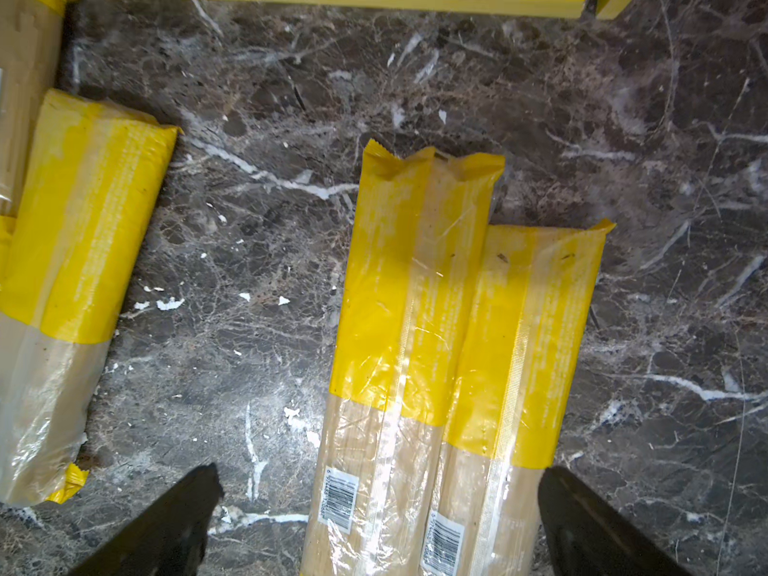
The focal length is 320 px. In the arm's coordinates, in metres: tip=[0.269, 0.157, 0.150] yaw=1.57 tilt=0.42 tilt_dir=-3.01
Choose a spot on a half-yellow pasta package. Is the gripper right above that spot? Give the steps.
Half-yellow pasta package: at (101, 147)
Where the gripper would land: (388, 373)
Error right in the picture ≈ -0.182 m
Error up in the picture ≈ 0.133 m
Picture right, in the arm's axes = (cos(yaw), sin(yaw)) = (cos(1.57), sin(1.57)) = (0.001, 1.000)
Picture up, in the arm's axes = (-sin(yaw), cos(yaw)) = (-1.000, 0.001)
Move = error right × picture right + error up × picture up = -0.182 × (0.001, 1.000) + 0.133 × (-1.000, 0.001) = (-0.133, -0.182) m
Goal = tip + move = (0.269, 0.157) + (-0.133, -0.182) = (0.136, -0.025) m
Distance to move = √((-0.133)² + (-0.182)²) = 0.225 m
Lined up (within 0.02 m)? 0.225 ≥ 0.02, so no
